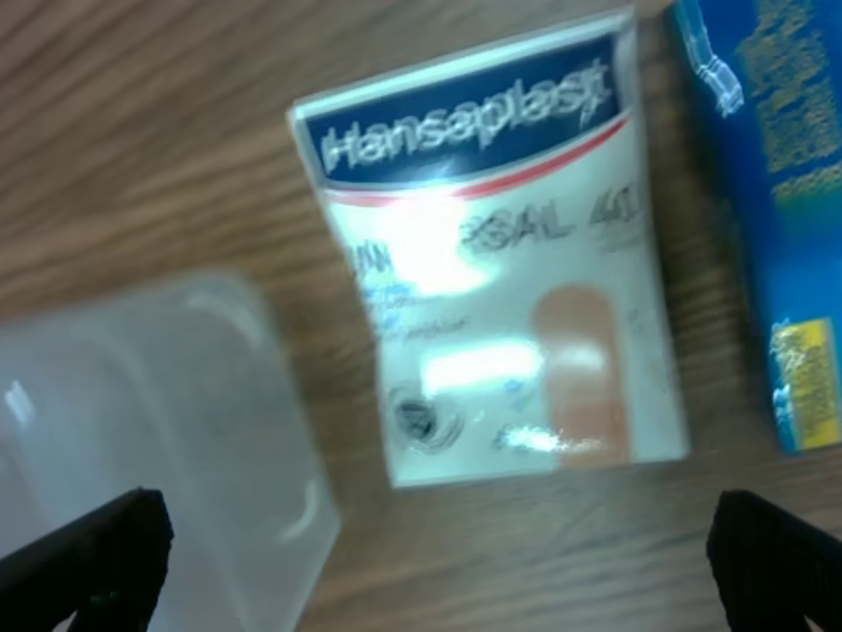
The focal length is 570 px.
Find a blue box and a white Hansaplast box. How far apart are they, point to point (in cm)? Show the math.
Blue box: at (834, 193), depth: about 12.0 cm
White Hansaplast box: at (499, 264), depth: about 13.1 cm
Gap in the image plane: about 7.2 cm
Depth gap = 13.1 - 12.0 = 1.1 cm
Distance = sqrt(gap in the image plane^2 + depth gap^2) = sqrt(7.2^2 + 1.1^2) = 7.3 cm
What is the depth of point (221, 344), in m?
0.20
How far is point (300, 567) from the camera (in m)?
0.23
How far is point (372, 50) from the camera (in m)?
0.16
